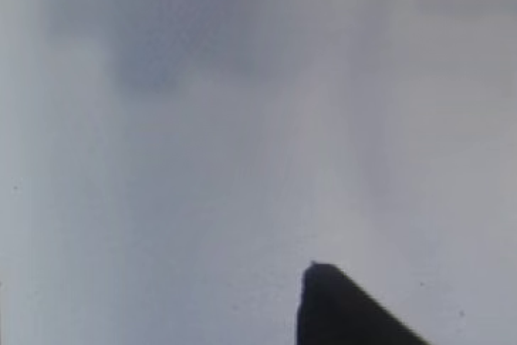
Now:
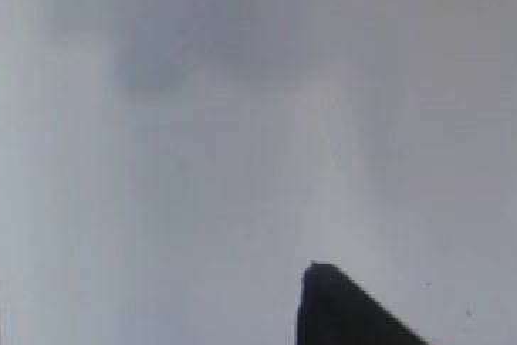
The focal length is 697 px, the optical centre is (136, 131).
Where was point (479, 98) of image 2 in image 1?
[474, 98]
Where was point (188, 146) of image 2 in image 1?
[183, 147]
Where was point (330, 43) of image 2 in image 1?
[325, 44]
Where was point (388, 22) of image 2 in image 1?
[383, 22]
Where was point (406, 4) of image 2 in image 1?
[401, 5]
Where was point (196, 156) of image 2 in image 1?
[192, 157]
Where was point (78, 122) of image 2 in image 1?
[74, 123]
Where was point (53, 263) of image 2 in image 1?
[49, 263]
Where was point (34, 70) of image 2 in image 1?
[30, 71]
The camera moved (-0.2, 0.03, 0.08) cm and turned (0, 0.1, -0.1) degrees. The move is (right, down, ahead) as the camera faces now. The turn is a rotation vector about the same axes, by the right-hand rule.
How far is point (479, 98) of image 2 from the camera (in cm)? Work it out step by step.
Same point in image 1: (474, 98)
Lens distortion: small
Corrected for the turn = (474, 98) rotated by (0, -0.1, 0.1) degrees = (473, 99)
Shift in x = 473 - 479 = -6 px, too small to triangulate
Depth by eye ≈ 27.5 cm
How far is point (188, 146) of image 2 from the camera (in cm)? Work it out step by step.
Same point in image 1: (183, 147)
Lens distortion: small
Corrected for the turn = (183, 147) rotated by (0, -0.1, 0.1) degrees = (182, 147)
Shift in x = 182 - 188 = -6 px, too small to triangulate
Depth by eye ≈ 25.5 cm
